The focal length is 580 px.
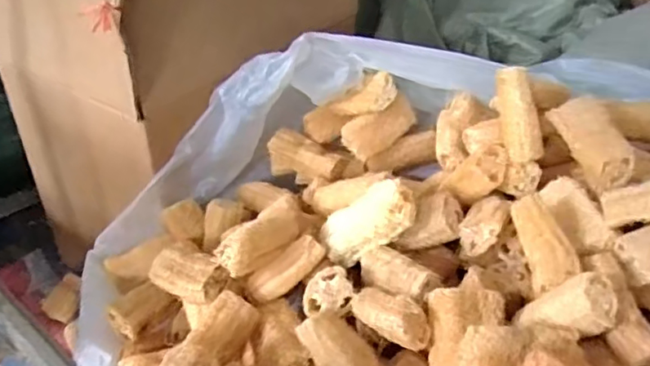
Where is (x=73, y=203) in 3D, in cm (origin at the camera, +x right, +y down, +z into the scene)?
(-48.9, 3.9, 112.6)

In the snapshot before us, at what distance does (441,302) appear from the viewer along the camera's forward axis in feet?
2.035

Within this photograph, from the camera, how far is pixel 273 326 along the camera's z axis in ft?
2.306

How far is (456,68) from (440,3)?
89.4 centimetres

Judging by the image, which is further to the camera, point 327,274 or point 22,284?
point 22,284

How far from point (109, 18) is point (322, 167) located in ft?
1.224

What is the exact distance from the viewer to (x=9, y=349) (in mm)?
1176

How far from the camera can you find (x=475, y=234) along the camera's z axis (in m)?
0.719

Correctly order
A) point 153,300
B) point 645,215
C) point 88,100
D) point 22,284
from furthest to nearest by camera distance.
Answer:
1. point 22,284
2. point 88,100
3. point 153,300
4. point 645,215

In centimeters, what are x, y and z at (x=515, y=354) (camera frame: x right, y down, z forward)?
(18.0, 16.2, 54.8)

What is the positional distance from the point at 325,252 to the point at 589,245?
0.321 metres

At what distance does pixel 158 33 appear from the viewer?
87.5 centimetres

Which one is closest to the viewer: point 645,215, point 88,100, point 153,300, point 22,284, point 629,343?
point 629,343

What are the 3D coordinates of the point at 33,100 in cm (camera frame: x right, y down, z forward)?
(-51.3, -14.6, 102.2)

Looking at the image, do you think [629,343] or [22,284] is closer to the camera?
[629,343]

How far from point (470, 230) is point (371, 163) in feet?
0.806

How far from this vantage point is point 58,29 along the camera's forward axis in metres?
0.883

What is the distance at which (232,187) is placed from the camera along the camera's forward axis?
1041 millimetres

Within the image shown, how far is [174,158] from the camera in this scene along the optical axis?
0.929m

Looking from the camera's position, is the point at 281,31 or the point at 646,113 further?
the point at 281,31

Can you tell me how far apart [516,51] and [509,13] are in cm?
21.5

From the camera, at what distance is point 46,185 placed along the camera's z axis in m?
1.184
